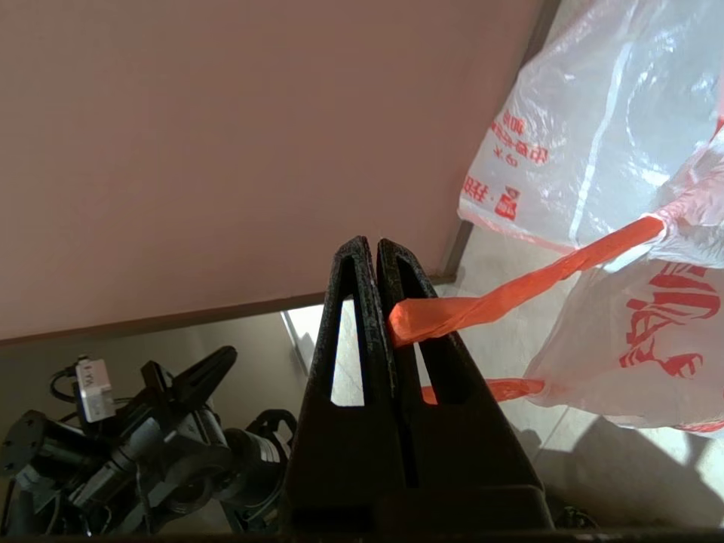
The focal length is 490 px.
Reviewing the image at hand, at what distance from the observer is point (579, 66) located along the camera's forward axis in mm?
579

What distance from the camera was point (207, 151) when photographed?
0.56 m

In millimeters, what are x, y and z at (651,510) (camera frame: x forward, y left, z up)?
(702, -406, -337)

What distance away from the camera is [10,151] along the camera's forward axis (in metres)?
0.45

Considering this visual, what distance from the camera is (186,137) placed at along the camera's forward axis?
53.8 cm

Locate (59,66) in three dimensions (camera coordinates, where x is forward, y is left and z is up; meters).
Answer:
(0.434, 0.282, 0.190)

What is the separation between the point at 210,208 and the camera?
0.60 m

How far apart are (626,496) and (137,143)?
81.4 cm

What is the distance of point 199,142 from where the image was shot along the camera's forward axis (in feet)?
1.80

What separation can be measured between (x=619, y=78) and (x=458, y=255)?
1.448 feet

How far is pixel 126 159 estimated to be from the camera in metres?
0.51

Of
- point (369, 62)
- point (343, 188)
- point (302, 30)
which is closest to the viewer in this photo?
point (302, 30)

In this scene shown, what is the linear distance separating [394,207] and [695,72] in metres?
0.41

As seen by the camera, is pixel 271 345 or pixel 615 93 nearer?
pixel 615 93

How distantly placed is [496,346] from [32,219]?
738mm

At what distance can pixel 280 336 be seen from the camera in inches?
59.74

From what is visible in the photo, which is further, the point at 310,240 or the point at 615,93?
the point at 310,240
